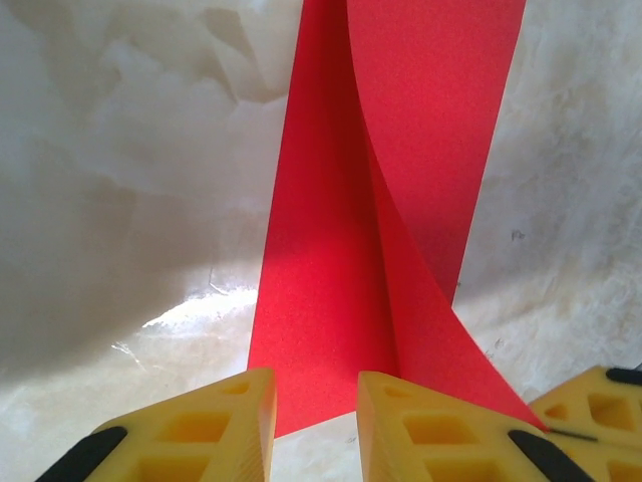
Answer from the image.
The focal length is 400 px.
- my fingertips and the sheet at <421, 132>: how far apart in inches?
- Around 3.8 inches, I'd say.
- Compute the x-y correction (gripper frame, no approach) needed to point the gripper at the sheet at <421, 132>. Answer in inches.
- It's 1.5 inches right and 1.8 inches up in the gripper's frame.
